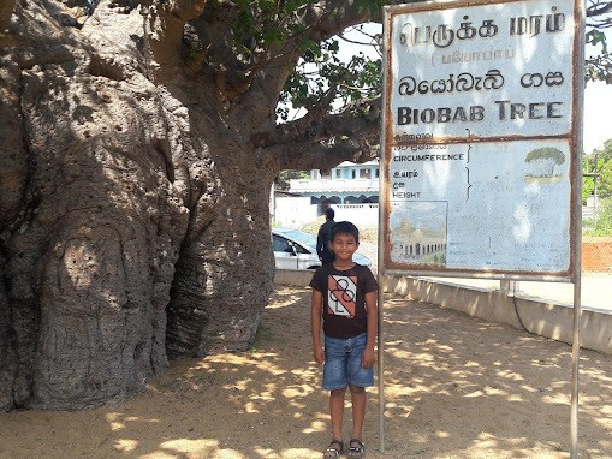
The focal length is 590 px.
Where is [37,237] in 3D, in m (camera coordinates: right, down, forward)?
(-2.10, 0.06, 4.50)

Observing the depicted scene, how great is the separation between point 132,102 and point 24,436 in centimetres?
268

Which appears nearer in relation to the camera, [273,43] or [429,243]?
[429,243]

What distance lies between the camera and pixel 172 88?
563cm

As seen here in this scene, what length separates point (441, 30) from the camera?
4005 millimetres

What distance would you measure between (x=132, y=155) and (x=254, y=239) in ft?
5.99

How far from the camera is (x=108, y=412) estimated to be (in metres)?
4.23

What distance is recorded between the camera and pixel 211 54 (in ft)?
20.0

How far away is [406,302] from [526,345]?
3.49 meters

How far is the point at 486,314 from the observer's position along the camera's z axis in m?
8.99

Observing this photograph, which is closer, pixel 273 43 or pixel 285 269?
pixel 273 43

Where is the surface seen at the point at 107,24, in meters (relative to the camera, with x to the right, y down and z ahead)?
(-1.87, -1.94, 5.47)

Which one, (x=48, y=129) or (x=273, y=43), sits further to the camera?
(x=273, y=43)

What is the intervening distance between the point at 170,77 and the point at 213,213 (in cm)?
139

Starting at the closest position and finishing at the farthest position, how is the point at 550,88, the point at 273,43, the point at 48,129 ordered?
the point at 550,88 → the point at 48,129 → the point at 273,43

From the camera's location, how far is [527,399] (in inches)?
204

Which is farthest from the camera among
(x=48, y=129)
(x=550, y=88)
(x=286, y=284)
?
(x=286, y=284)

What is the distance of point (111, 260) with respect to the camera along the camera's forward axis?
4.43 meters

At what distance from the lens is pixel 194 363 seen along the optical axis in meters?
5.46

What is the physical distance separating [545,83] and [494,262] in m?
1.16

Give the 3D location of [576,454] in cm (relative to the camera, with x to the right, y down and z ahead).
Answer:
(167, 139, 378)

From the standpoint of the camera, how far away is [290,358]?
19.8 feet

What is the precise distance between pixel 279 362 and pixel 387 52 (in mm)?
3179
